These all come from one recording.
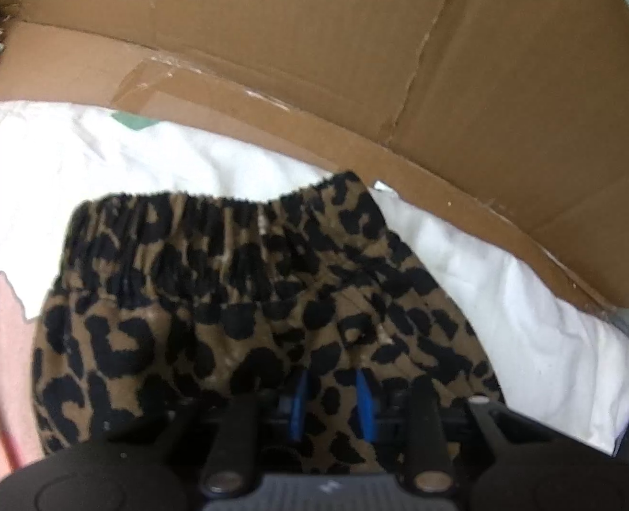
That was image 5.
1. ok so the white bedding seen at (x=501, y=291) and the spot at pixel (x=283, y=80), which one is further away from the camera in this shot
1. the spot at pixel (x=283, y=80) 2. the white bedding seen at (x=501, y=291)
1. the spot at pixel (x=283, y=80)
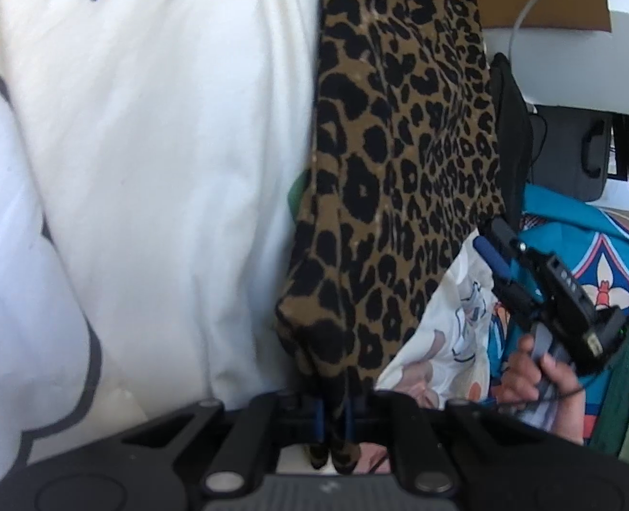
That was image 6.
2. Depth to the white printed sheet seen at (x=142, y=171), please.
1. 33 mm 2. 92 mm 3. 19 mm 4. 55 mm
2. 92 mm
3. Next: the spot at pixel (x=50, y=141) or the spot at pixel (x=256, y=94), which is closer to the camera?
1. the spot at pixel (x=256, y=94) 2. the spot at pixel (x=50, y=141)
2. the spot at pixel (x=50, y=141)
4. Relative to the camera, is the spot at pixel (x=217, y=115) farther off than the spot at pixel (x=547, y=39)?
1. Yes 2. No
2. No
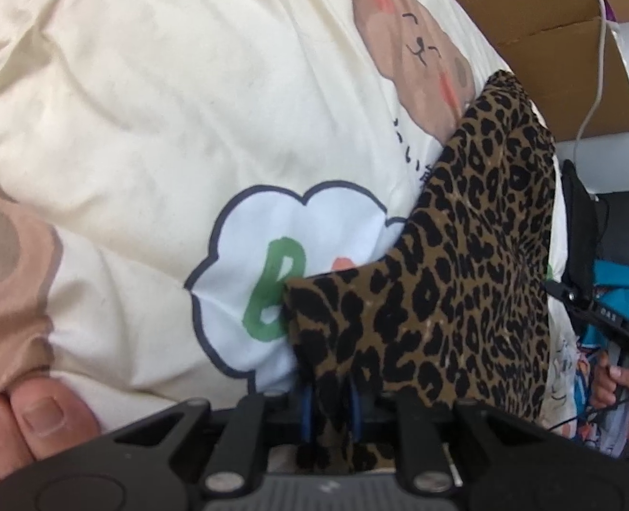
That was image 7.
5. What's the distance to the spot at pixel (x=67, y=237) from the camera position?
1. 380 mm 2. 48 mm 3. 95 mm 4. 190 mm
3. 95 mm
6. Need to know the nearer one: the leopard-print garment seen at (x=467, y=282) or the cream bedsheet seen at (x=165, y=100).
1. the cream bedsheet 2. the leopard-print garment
1. the cream bedsheet
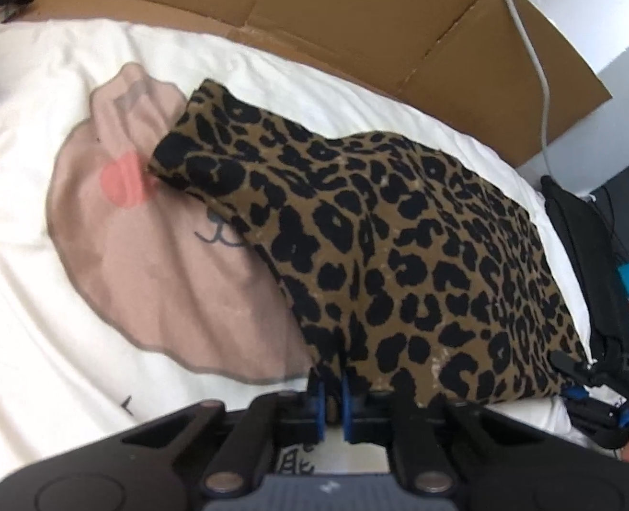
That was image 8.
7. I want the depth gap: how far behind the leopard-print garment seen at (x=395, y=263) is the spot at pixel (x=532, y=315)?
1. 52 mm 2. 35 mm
1. 52 mm
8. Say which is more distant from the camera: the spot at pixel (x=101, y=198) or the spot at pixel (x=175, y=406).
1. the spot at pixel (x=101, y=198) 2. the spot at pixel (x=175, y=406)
1. the spot at pixel (x=101, y=198)
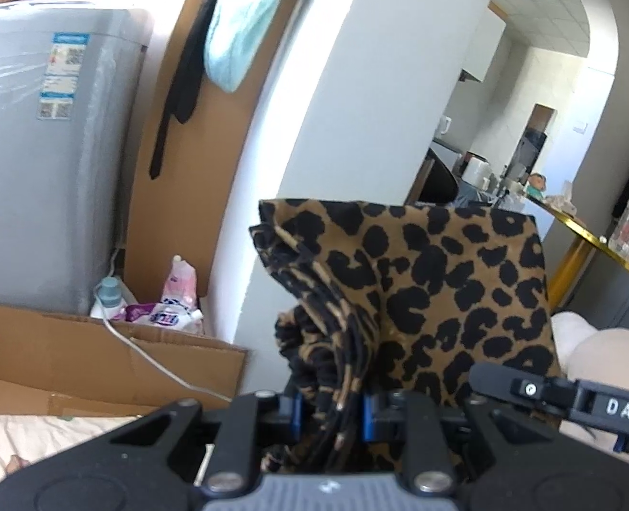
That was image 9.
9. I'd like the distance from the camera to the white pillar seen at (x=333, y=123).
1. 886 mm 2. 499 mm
2. 499 mm
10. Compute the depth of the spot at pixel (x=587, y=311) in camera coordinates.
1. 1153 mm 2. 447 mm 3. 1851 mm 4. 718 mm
3. 1851 mm
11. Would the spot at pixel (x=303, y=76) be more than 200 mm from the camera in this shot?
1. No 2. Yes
2. Yes
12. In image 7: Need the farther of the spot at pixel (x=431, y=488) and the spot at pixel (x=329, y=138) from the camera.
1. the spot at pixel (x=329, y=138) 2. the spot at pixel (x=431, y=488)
1. the spot at pixel (x=329, y=138)
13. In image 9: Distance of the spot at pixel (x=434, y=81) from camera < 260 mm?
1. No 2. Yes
1. No
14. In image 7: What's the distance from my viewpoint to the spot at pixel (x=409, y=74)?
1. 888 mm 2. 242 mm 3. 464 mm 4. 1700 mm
2. 242 mm
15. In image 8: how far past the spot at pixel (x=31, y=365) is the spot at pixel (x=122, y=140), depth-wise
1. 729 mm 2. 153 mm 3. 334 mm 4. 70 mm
4. 70 mm
